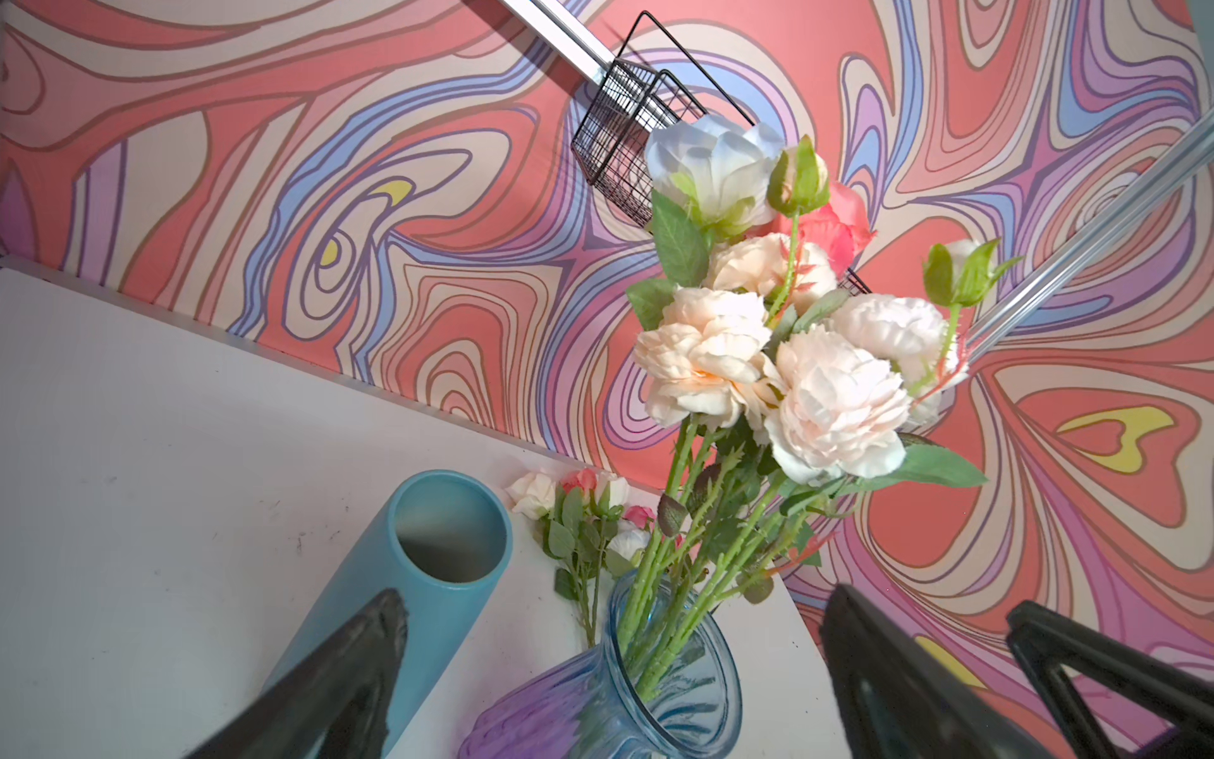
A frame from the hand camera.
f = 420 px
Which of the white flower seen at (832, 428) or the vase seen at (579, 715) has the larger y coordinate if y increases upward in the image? the white flower
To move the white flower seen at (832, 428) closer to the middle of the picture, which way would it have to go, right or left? left
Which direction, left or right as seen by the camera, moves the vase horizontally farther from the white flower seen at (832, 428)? left
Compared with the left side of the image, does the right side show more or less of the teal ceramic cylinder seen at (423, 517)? less
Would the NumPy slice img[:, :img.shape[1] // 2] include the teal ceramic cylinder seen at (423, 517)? yes
